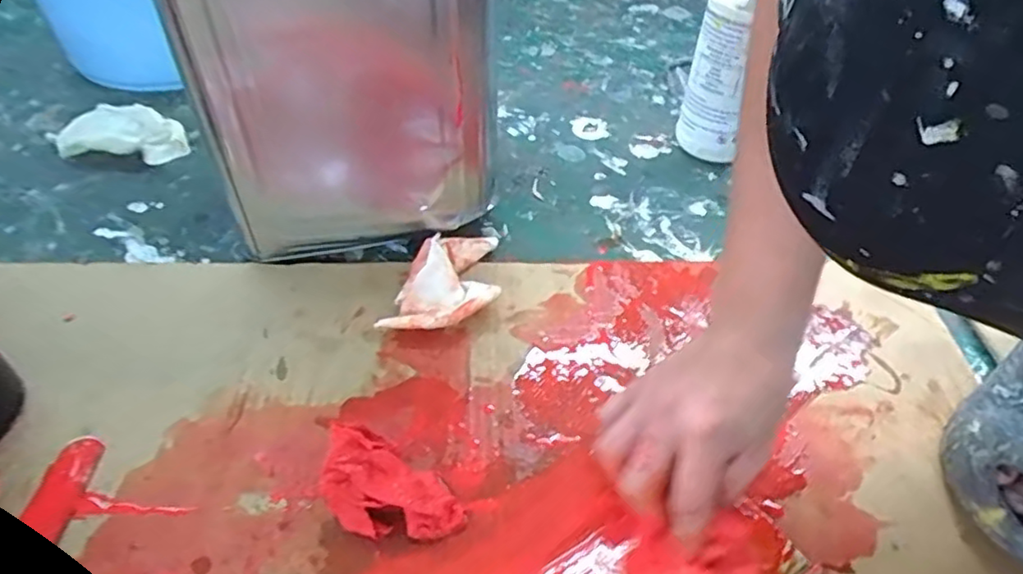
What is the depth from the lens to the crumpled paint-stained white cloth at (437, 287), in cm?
53.5
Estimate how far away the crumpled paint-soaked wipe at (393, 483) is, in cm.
39.4
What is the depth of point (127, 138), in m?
0.683
